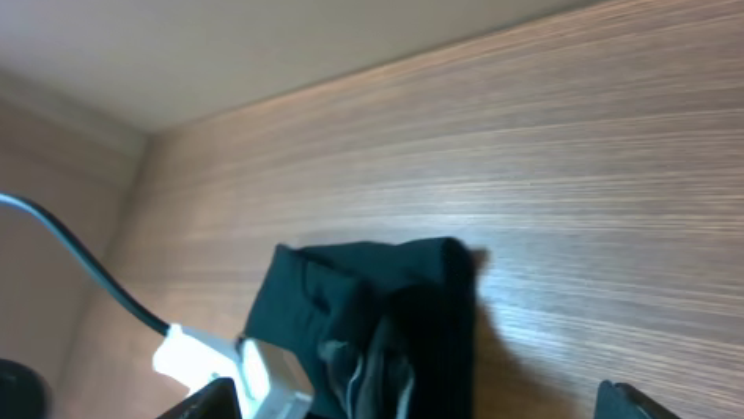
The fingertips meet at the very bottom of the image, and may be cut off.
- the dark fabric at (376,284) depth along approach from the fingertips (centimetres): 26.2
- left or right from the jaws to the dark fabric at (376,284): left
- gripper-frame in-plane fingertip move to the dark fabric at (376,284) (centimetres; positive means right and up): -4.2, -13.8
